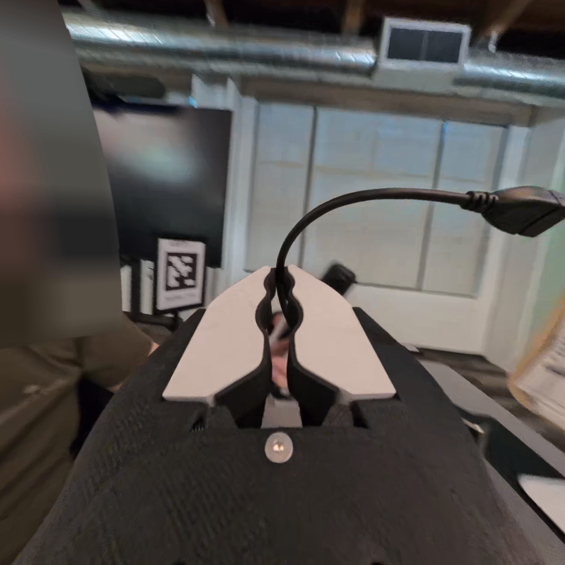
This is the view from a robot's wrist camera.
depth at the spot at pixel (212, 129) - 1.4 meters
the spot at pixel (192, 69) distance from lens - 2.2 meters
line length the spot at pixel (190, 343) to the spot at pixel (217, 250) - 1.5 meters
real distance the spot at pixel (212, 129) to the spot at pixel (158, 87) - 0.3 meters
